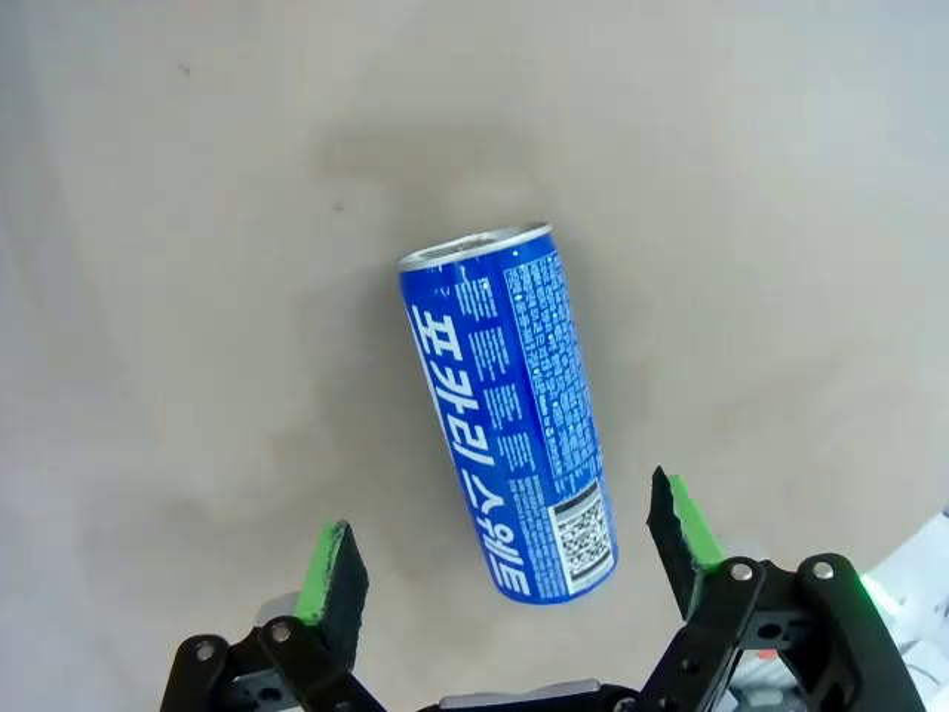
What would a ruler say the can at (510,411) is, lengthwise?
Roughly 13.6 cm.
Would the can at (510,411) make it through a 2.4 cm-wide passage?
No
